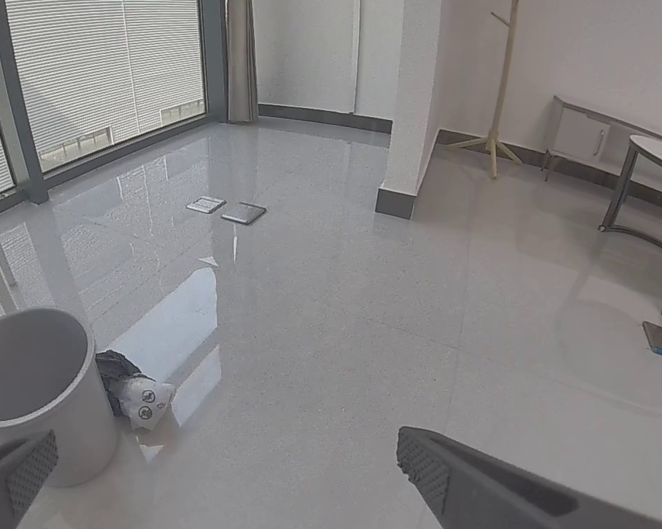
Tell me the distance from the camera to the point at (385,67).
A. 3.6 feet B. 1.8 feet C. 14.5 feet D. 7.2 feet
D
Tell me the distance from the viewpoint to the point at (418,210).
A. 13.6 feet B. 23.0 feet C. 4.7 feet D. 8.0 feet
C
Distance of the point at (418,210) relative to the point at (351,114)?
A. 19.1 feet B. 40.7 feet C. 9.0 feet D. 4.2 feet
D
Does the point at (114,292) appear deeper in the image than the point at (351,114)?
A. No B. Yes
A
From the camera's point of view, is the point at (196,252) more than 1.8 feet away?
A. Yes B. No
A
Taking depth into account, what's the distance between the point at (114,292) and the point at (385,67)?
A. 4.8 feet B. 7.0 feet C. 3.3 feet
B
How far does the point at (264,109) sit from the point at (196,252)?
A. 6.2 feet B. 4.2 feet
A
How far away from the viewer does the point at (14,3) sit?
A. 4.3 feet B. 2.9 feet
B
